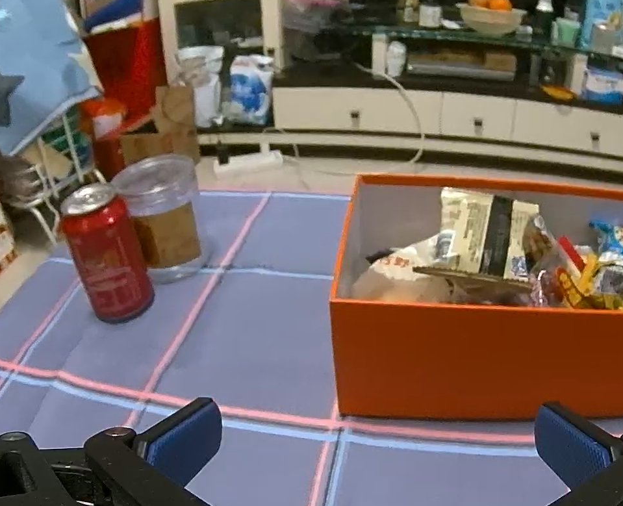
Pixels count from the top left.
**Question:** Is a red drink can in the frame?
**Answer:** yes

